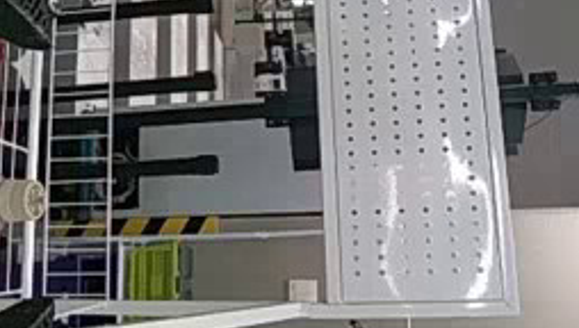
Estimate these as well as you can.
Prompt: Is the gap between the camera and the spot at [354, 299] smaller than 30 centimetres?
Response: nope

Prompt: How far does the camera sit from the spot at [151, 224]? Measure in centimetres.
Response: about 219.6 centimetres

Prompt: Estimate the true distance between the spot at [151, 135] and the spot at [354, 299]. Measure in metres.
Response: about 1.987 metres

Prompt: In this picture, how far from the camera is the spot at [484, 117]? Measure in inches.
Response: about 21.4 inches

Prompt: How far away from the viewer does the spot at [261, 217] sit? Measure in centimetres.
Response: about 219.9 centimetres

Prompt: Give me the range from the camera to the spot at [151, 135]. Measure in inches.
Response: about 92.3 inches

